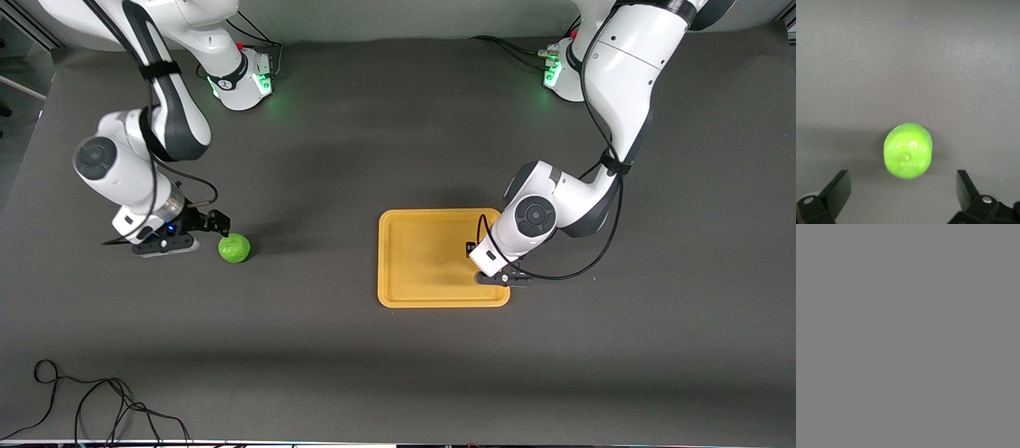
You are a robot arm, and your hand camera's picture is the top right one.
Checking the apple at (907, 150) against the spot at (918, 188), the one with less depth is the apple at (907, 150).
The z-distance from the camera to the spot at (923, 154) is 232 mm.
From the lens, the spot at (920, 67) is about 291 mm away.
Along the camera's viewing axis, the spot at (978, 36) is 284 mm out.
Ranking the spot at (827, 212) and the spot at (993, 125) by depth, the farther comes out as the spot at (993, 125).
